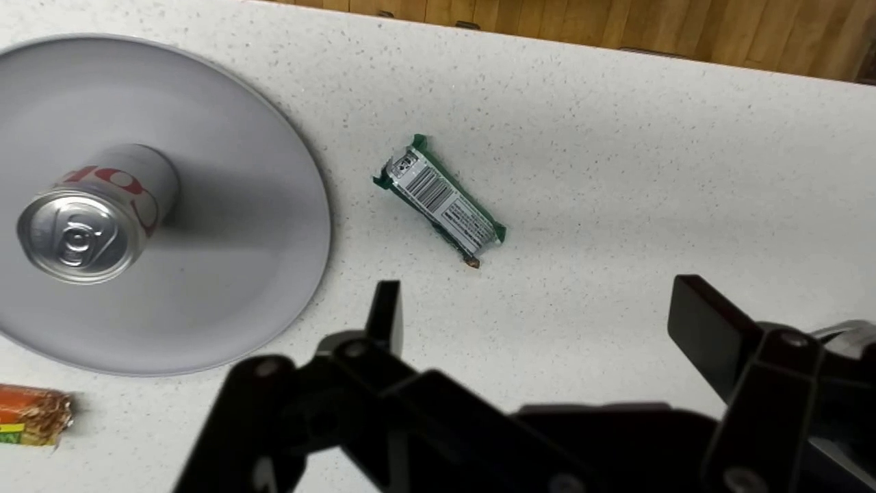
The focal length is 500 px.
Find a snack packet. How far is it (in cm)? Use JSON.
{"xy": [31, 414], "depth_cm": 39.5}
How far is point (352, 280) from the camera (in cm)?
44.0
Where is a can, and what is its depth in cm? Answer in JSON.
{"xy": [110, 201], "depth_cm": 26.5}
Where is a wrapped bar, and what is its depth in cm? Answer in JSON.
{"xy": [444, 201], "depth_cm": 39.8}
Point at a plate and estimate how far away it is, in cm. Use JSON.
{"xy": [233, 295], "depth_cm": 41.4}
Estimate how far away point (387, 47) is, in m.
0.36
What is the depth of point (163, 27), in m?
0.33
